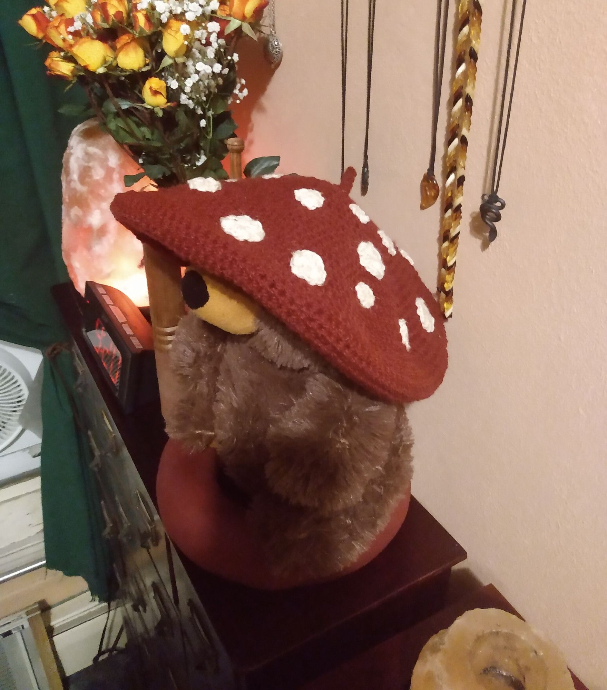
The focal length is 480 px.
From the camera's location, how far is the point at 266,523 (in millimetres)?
452

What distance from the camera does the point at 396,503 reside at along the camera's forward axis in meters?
0.52

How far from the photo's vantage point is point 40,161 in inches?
38.9

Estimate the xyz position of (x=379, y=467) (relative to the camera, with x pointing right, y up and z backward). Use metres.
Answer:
(0.07, -0.11, -0.44)

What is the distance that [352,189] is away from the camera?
66 cm

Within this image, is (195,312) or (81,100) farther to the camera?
(81,100)

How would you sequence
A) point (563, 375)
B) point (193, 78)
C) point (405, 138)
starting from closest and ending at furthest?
point (563, 375) → point (405, 138) → point (193, 78)

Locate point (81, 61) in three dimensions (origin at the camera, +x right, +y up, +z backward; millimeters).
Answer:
(-295, 377, -640)

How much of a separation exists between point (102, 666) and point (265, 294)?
5.24ft

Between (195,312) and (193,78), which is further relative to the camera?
(193,78)

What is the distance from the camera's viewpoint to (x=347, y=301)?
0.39 metres

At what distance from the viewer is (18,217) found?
103 centimetres

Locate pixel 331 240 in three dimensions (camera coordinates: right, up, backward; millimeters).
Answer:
(24, 92, -424)

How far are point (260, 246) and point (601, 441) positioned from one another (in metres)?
0.36

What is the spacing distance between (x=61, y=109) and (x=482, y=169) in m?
0.72

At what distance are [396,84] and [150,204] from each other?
1.06 ft

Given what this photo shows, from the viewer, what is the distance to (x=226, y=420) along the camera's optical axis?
0.46 m

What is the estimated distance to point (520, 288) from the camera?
475 millimetres

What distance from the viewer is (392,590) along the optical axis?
0.55 m

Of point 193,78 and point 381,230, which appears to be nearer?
point 381,230

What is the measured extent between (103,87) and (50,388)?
2.27 ft

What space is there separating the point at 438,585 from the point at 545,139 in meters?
0.52

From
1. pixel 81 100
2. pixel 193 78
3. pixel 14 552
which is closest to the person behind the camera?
pixel 193 78
